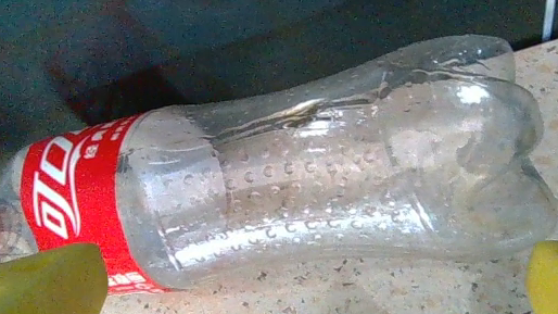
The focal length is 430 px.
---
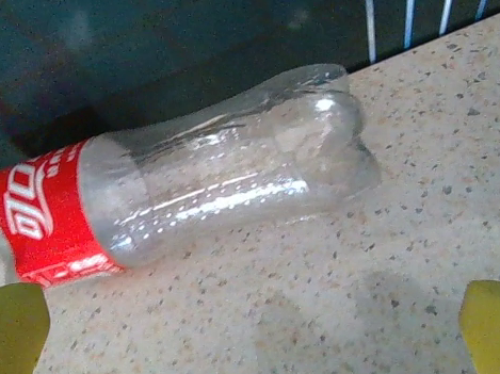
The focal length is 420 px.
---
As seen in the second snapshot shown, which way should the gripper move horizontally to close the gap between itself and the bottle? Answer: left
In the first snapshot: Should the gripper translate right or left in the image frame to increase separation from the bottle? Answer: left
